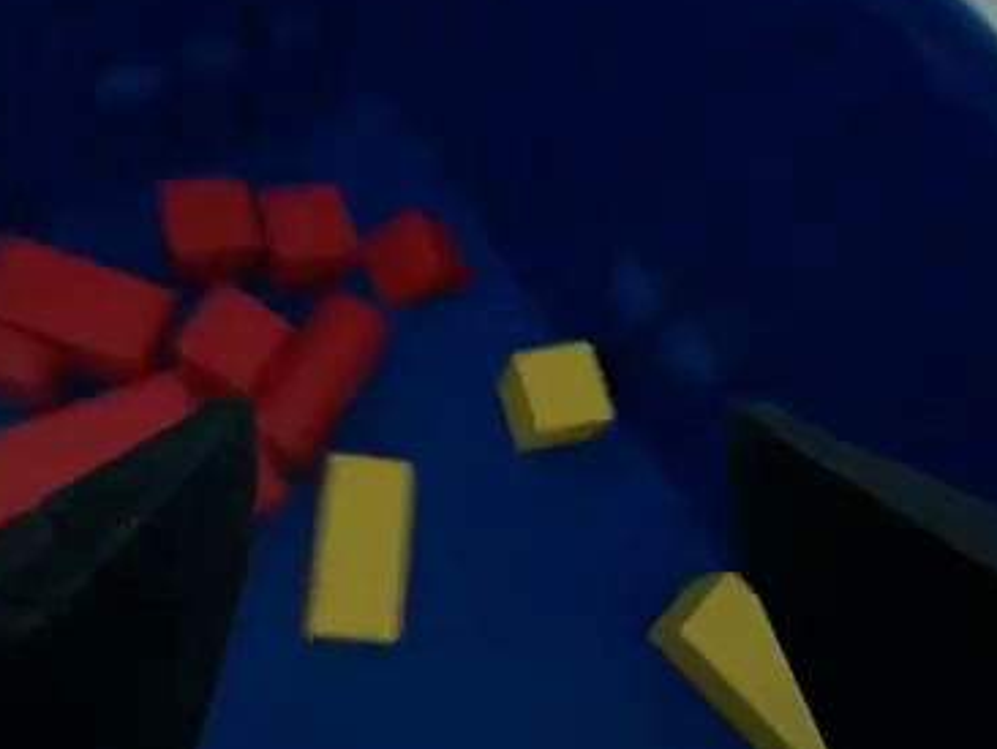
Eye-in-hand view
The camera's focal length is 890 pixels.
To reach the yellow block at pixel column 360, row 518, the yellow cube at pixel column 554, row 385 would have to move horizontally in the image, toward the left.
The way the yellow cube at pixel column 554, row 385 must go, vertically in the frame, to land at the yellow block at pixel column 360, row 518 is down.
